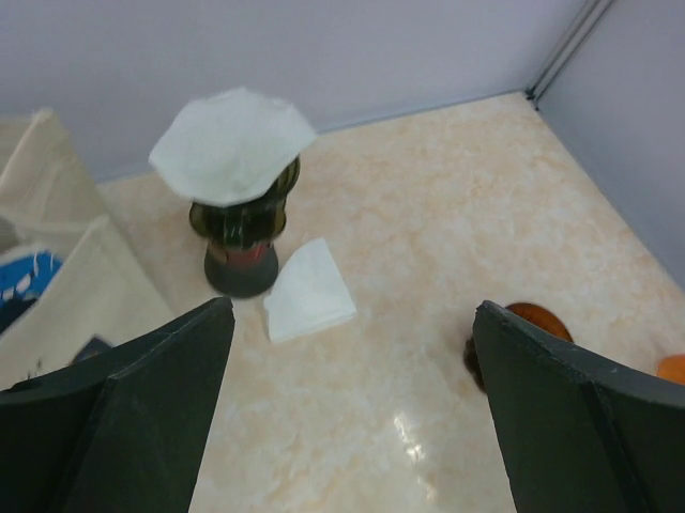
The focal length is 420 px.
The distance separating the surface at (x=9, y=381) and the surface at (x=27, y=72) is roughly 12.4 inches.
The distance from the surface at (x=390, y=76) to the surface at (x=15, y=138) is 19.9 inches.
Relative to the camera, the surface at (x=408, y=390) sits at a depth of 19.7 inches.
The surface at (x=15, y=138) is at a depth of 10.9 inches.
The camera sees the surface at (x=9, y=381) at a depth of 10.2 inches.
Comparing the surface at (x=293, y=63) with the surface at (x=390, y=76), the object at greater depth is the surface at (x=390, y=76).
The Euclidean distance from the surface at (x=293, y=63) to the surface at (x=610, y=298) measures 22.4 inches.
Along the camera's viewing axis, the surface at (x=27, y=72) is 16.0 inches out.
